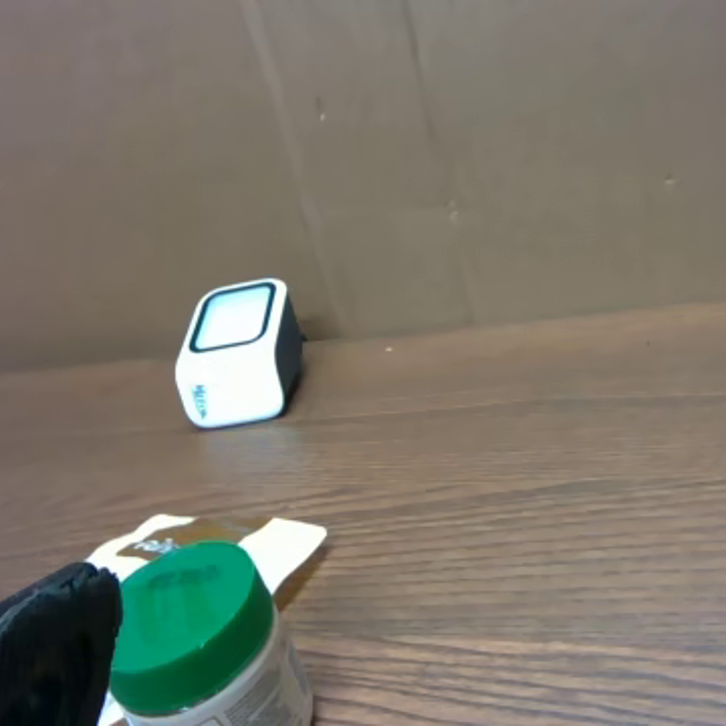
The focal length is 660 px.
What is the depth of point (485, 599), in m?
0.34
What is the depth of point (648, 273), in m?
0.61
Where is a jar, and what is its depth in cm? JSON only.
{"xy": [208, 672], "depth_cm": 23.8}
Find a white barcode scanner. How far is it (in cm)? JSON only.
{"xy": [240, 351], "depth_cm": 55.2}
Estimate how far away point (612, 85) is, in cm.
53.8
